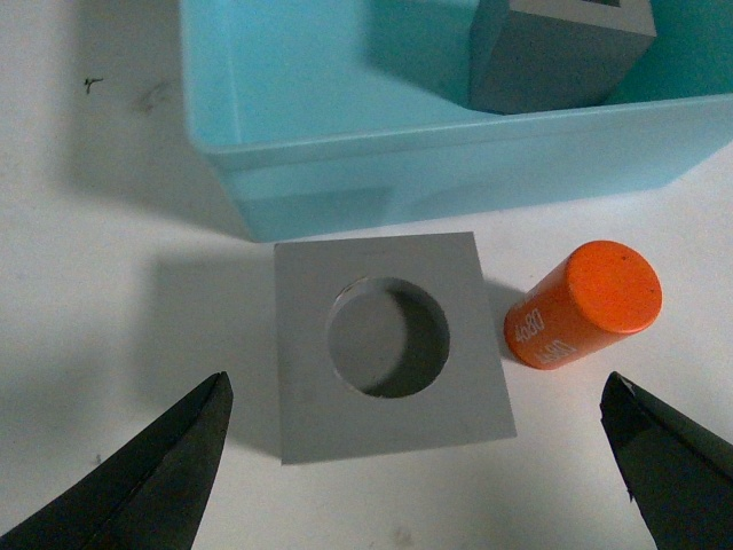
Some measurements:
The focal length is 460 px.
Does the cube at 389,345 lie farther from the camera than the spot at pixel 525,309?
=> No
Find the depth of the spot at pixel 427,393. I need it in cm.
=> It's roughly 17.7cm from the lens.
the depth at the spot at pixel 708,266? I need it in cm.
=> I'd estimate 30.0cm.
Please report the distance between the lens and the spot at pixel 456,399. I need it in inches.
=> The camera is 7.0in from the spot at pixel 456,399.
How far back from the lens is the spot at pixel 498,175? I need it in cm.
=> Roughly 25.0cm.
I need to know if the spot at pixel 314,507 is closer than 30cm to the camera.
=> Yes
